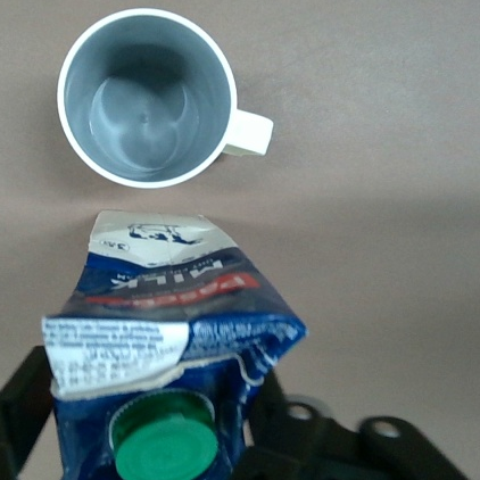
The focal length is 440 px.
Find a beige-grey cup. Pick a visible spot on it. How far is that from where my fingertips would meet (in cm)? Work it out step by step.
Where the fingertips would meet: at (148, 385), depth ≈ 16.4 cm
Beige-grey cup: at (147, 97), depth ≈ 29.0 cm
Forward = object depth − fingertip depth = 29.0 − 16.4 = 12.6 cm
Right of the fingertips ≈ -0.9 cm
Down from the fingertips ≈ -14.2 cm
Distance = √(forward² + right² + down²) = √(12.6² + (-0.9)² + (-14.2)²) = 19.0 cm
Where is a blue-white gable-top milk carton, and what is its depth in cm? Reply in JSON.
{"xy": [163, 339], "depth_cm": 11.4}
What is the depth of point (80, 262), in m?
0.305
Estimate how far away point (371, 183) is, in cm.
31.4
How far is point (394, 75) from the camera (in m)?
0.304
